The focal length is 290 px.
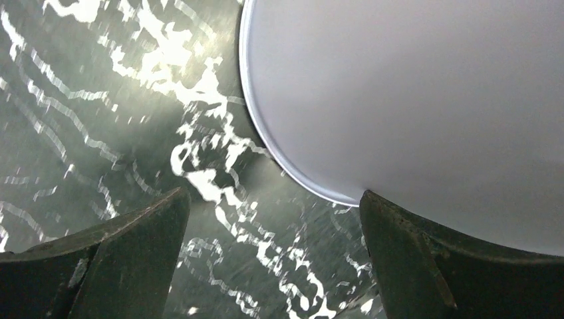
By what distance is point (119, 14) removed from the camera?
177 mm

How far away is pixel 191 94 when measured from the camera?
0.20 metres

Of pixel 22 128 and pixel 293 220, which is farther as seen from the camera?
pixel 293 220

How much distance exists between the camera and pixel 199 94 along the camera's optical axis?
201mm

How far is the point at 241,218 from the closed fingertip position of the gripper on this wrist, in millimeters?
87

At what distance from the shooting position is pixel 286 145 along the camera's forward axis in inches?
8.08

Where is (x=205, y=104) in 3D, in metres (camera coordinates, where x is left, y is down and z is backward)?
(0.050, -0.041, -0.203)

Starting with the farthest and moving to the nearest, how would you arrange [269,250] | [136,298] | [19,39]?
[269,250] → [19,39] → [136,298]

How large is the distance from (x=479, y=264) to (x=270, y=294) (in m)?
0.22

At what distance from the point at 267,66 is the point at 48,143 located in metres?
0.15

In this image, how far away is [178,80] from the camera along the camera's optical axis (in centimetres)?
19.5

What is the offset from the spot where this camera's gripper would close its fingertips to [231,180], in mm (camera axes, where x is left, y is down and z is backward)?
(32, -5, -70)

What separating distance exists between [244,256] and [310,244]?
0.193 ft

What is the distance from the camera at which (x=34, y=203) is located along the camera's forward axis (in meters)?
0.18

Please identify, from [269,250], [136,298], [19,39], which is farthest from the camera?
[269,250]

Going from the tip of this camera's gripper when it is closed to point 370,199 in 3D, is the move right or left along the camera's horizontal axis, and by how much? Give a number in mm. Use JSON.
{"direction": "right", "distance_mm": 45}

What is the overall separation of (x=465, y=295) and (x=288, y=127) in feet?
0.48

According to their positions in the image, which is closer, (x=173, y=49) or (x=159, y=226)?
(x=159, y=226)

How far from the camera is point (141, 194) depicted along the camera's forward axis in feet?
0.66

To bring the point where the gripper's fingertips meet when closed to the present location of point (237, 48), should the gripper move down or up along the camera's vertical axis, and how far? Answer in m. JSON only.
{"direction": "up", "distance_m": 0.100}

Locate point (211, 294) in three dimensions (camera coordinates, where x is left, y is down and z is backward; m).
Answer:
(0.053, 0.107, -0.232)

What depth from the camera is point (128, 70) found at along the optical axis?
0.605 feet

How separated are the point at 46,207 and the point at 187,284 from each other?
111 millimetres

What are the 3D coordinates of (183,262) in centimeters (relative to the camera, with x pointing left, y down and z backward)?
(7.2, 7.7, -21.9)

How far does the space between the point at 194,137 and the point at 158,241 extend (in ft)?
0.35

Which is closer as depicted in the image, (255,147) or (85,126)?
(85,126)

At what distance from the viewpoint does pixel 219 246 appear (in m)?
0.23
